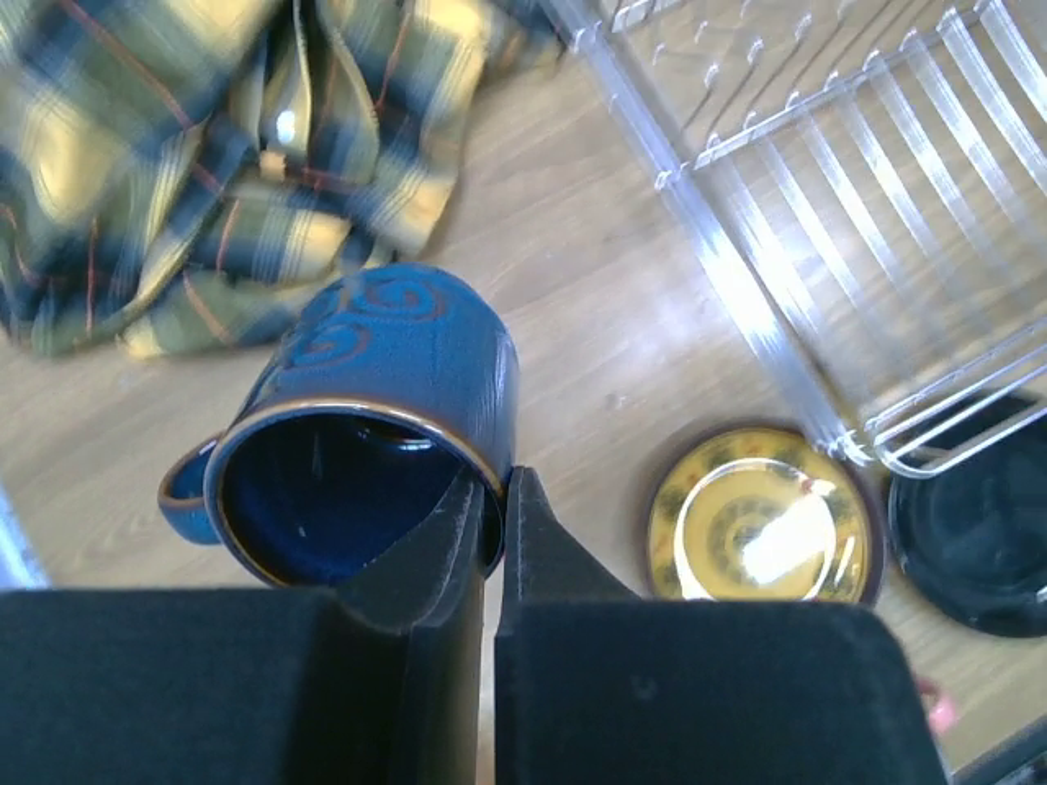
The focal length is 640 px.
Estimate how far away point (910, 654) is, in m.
0.394
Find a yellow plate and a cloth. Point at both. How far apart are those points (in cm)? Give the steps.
Yellow plate: at (758, 515), depth ~ 39.9 cm
Cloth: at (213, 156), depth ~ 37.5 cm
Offset across the image ~ 39.4 cm
Depth offset = 39.9 - 37.5 = 2.4 cm
Distance = sqrt(offset across the image**2 + depth offset**2) = sqrt(39.4**2 + 2.4**2) = 39.5 cm
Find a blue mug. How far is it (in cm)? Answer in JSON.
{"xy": [383, 399], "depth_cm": 12.1}
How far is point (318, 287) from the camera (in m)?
0.395
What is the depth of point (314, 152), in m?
0.377
